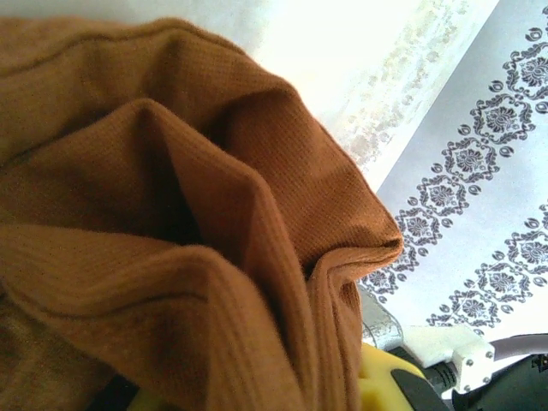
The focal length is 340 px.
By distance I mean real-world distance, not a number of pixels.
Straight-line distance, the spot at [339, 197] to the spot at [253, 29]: 5 cm.
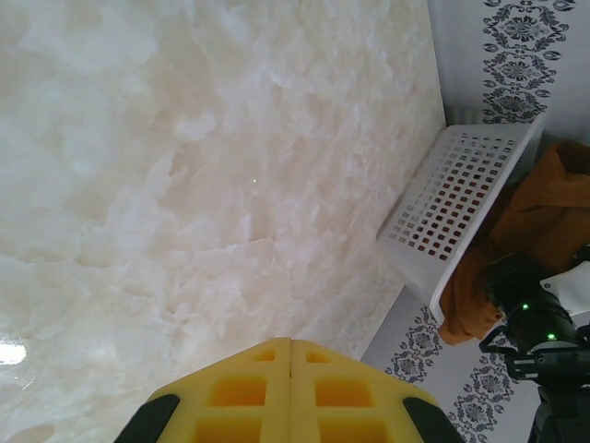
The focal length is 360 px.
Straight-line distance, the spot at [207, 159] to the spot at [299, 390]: 17 cm.
